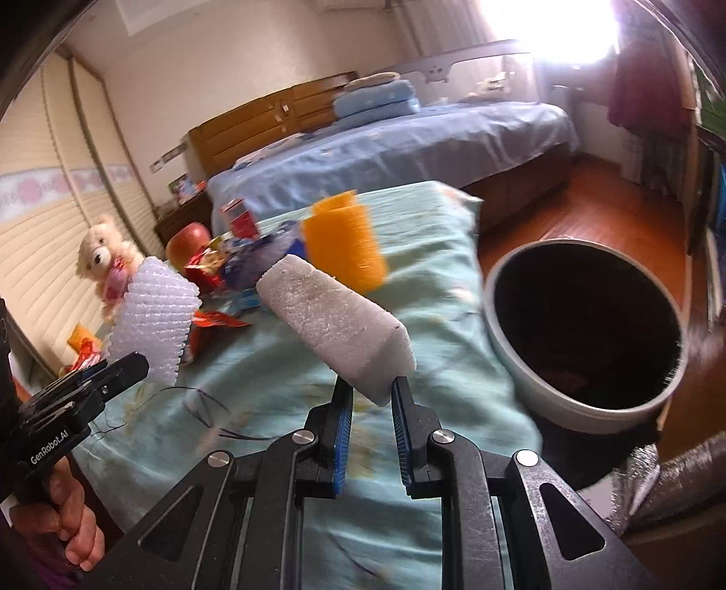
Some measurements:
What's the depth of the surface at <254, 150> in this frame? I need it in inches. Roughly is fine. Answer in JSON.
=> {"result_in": 80}
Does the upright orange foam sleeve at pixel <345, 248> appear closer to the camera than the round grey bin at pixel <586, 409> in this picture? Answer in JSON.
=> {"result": false}
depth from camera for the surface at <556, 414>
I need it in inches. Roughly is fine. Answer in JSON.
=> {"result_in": 5}
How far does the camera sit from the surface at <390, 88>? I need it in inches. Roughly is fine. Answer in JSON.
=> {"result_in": 51}
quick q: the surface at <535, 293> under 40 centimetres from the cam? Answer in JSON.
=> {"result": true}
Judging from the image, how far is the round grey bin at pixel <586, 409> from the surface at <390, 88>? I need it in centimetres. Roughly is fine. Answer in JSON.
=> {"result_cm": 184}
